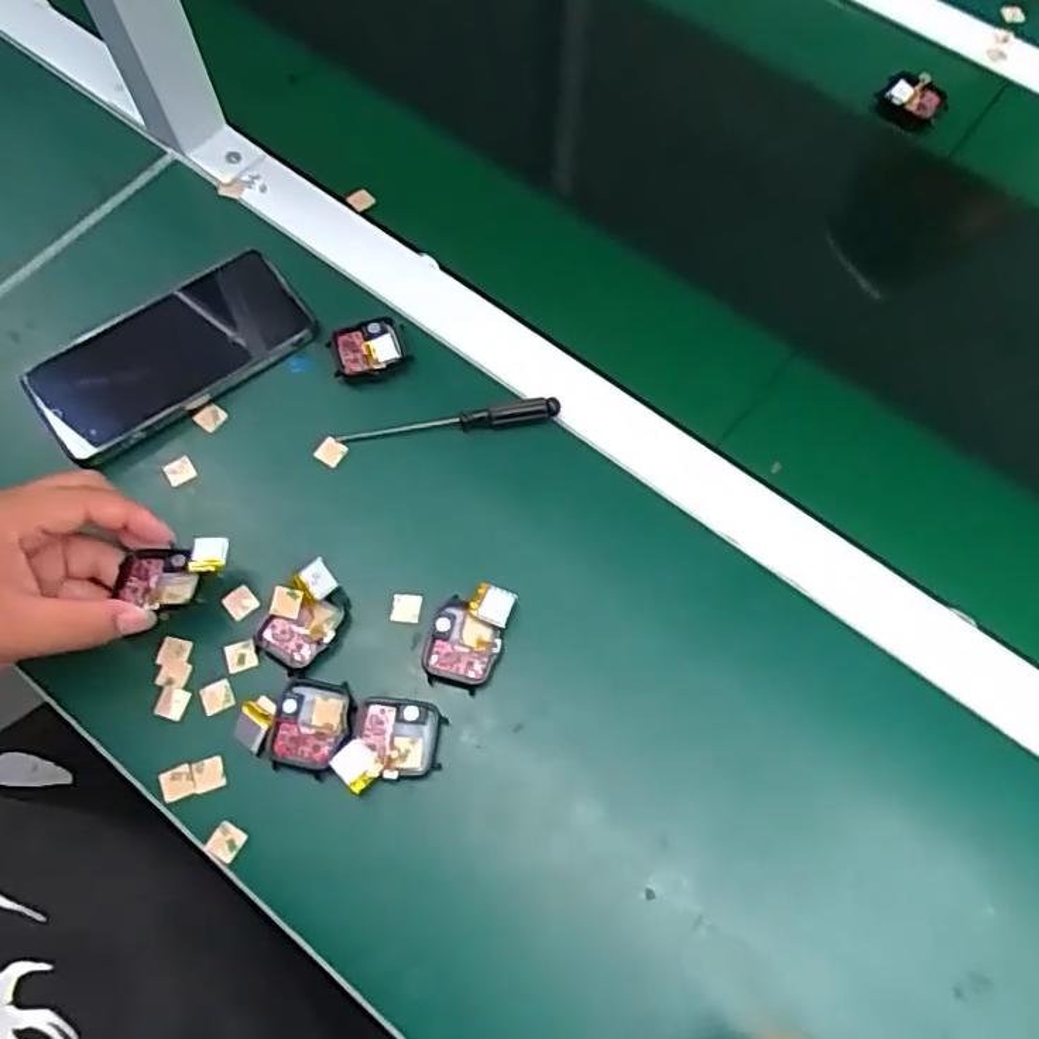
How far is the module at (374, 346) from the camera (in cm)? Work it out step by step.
Edge pixels: (334, 362), (404, 339)
Real span across the line of sight: about 4.6 cm
Span in the image = sqrt((404 - 334)^2 + (362 - 339)^2) = 74 px
Focal length: about 810 px
Depth = focal length * real span / span in the image = 810 * 4.6 / 74 = 50.4 cm
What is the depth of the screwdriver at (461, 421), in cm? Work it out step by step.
Edge pixels: (335, 439), (560, 407)
Real span across the line of sight: about 13.5 cm
Span in the image = sqrt((560 - 335)^2 + (439 - 407)^2) = 227 px
Depth = focal length * real span / span in the image = 810 * 13.5 / 227 = 48.2 cm
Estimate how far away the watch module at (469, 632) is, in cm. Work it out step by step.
Edge pixels: (485, 583), (453, 685)
Real span across the line of sight: about 5.7 cm
Span in the image = sqrt((485 - 453)^2 + (685 - 583)^2) = 107 px
Depth = focal length * real span / span in the image = 810 * 5.7 / 107 = 43.1 cm
